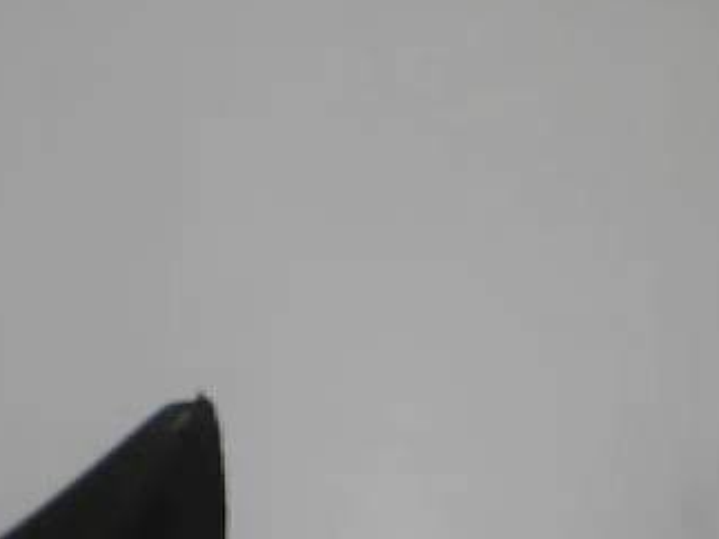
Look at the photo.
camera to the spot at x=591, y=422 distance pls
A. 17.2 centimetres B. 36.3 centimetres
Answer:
B
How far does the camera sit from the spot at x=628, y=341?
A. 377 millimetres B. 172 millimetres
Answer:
A
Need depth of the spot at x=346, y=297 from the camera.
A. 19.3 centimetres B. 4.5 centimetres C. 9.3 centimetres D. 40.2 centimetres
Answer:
D
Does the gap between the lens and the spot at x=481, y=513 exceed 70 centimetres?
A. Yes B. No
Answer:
B
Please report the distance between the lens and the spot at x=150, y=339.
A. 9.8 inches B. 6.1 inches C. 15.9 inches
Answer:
C
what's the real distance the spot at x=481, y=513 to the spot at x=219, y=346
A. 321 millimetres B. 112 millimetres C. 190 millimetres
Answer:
B
